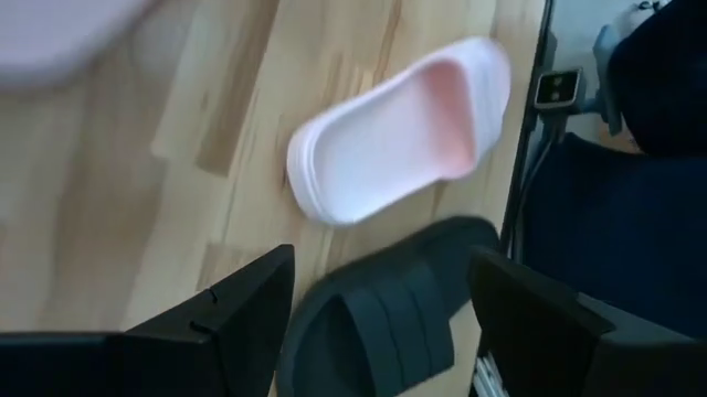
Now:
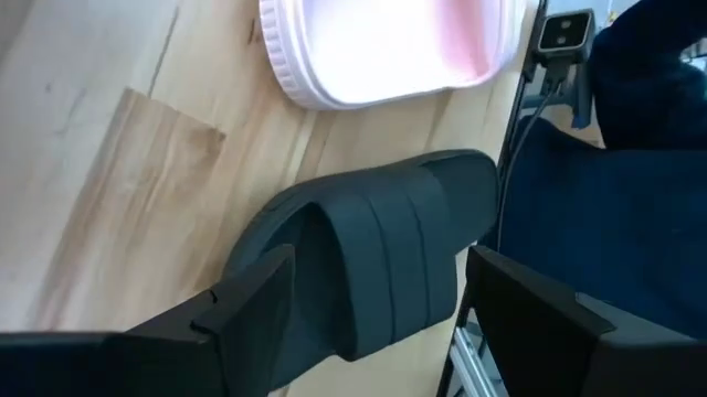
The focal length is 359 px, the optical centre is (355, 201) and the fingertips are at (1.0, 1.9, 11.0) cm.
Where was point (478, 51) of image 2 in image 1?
[469, 141]
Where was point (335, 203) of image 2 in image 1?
[352, 295]
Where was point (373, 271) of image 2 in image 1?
[384, 343]
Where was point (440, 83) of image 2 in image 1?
[434, 175]
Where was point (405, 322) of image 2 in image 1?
[412, 376]
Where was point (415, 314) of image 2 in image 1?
[420, 370]
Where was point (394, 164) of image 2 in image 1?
[403, 243]
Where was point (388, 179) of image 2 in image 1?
[392, 271]
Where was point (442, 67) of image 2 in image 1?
[434, 162]
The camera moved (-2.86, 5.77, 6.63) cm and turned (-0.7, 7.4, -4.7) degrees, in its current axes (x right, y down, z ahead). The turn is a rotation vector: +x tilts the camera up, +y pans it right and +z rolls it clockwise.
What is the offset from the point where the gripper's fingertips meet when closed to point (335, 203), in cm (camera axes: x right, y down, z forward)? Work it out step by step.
In image 1: (352, 295)
Lens distortion: small
Corrected for the turn = (352, 295) rotated by (0.7, -7.4, 4.7) degrees = (298, 289)
Parallax in y = 289 − 203 = 86 px
Pixels from centre = 289 − 201 = 88 px
Depth = (focal length × move down − pixels from centre × move ahead) ÷ parallax = (359 × 5.77 − 88 × 6.63) ÷ 86 = (2071.43 − 583.44) ÷ 86 = 1487.99 ÷ 86 = 17.3 cm
Right of the camera = (x − centre x) × depth ÷ focal length = (335 − 355) × 17.3 ÷ 359 = -1.0 cm
Down from the camera = (y − centre y) × depth ÷ focal length = (203 − 201) × 17.3 ÷ 359 = 0.1 cm
Offset = (right, down, depth) − fingertips = (-1.0, 0.1, 17.3) − (1.0, 1.9, 11.0) = (-2.0, -1.8, 6.3) cm
Is that point where the fingertips would close? no
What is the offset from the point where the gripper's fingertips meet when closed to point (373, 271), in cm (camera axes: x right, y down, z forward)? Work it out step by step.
In image 1: (384, 343)
Lens distortion: small
Corrected for the turn = (384, 343) rotated by (0.7, -7.4, 4.7) degrees = (326, 338)
Parallax in y = 338 − 271 = 67 px
Pixels from centre = 338 − 201 = 137 px
Depth = (focal length × move down − pixels from centre × move ahead) ÷ parallax = (359 × 5.77 − 137 × 6.63) ÷ 67 = (2071.43 − 908.31) ÷ 67 = 1163.12 ÷ 67 = 17.4 cm
Right of the camera = (x − centre x) × depth ÷ focal length = (373 − 355) × 17.4 ÷ 359 = 0.9 cm
Down from the camera = (y − centre y) × depth ÷ focal length = (271 − 201) × 17.4 ÷ 359 = 3.4 cm
Offset = (right, down, depth) − fingertips = (0.9, 3.4, 17.4) − (1.0, 1.9, 11.0) = (-0.1, 1.5, 6.4) cm
Is that point where the fingertips would close? no
